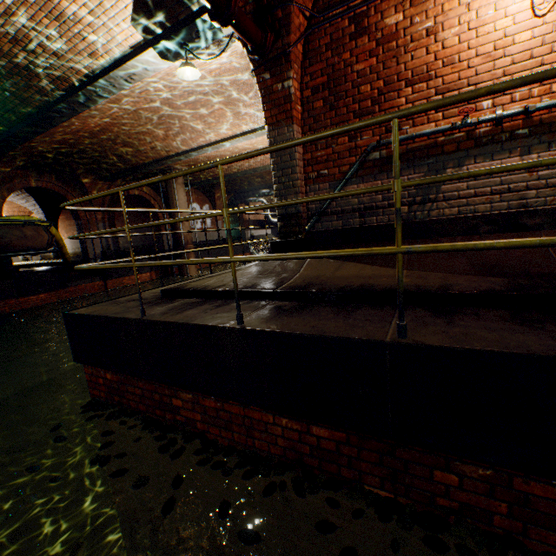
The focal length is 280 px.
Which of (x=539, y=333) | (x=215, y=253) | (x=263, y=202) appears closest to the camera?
(x=539, y=333)

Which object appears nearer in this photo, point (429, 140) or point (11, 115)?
point (429, 140)

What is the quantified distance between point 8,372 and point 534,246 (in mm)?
14966

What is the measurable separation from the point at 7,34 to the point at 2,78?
159 cm

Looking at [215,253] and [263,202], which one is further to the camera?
[263,202]

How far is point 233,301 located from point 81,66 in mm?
6323

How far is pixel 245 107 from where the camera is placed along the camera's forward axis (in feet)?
28.5

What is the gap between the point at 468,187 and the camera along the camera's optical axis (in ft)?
10.6

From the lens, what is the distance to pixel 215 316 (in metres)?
2.65

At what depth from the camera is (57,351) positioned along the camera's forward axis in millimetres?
11789

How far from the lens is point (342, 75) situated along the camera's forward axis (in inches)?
143

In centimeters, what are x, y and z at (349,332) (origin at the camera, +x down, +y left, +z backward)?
(38, -50, -192)

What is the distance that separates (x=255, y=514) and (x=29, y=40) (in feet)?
27.3

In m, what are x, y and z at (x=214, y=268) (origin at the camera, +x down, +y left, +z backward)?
(-0.73, 4.69, -20.44)

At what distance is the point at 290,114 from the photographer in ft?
12.6

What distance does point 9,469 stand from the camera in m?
8.12

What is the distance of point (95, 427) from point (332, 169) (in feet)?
36.5

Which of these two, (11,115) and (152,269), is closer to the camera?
(11,115)

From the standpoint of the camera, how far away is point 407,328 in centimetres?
188

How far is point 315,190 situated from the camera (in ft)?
13.4

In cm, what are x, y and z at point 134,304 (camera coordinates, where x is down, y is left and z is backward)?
(34, 187, -361)

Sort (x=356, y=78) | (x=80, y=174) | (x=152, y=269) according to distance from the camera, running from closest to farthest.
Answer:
(x=356, y=78) < (x=80, y=174) < (x=152, y=269)

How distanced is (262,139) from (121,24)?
25.0 ft
